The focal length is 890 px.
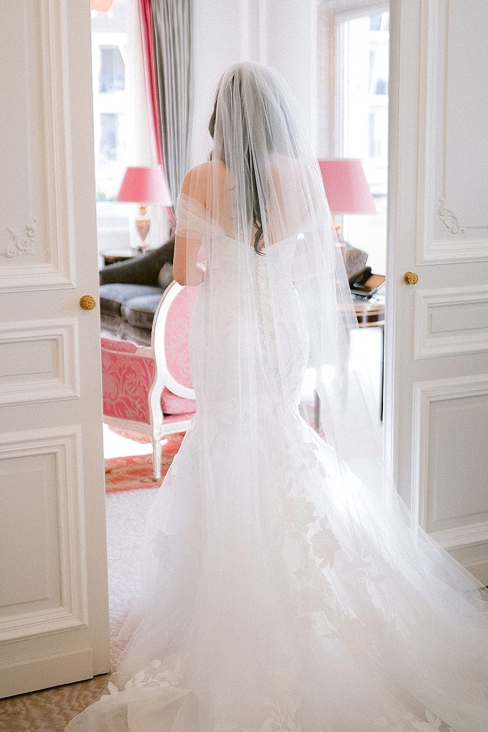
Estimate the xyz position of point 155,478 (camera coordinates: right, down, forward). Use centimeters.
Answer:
(-44, 55, 441)

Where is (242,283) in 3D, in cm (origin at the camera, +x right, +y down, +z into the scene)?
(-1, -23, 246)

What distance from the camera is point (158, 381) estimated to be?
4.19 meters

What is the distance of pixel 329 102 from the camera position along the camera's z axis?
6.64 metres

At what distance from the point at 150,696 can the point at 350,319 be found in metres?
1.14

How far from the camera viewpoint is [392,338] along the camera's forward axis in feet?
9.72

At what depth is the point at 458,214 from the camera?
118 inches

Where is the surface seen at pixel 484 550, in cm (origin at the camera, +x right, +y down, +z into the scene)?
(87, 66, 323)

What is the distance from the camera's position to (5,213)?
239 centimetres

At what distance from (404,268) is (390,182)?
0.28 m

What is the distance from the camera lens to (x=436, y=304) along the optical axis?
3010mm

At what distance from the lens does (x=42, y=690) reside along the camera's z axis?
8.58 feet

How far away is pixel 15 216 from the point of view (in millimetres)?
2407

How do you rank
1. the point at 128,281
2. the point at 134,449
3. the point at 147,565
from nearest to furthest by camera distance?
the point at 147,565 → the point at 134,449 → the point at 128,281

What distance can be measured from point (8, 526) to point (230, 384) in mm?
745

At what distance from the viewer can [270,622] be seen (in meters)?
2.33

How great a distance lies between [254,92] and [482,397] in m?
1.43

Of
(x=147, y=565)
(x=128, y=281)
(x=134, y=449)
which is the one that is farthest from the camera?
(x=128, y=281)

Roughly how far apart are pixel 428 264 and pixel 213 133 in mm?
920

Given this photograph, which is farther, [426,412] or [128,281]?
[128,281]

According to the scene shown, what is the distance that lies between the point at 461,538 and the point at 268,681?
116 centimetres

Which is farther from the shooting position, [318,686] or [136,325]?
[136,325]

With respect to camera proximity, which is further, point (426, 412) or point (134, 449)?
point (134, 449)
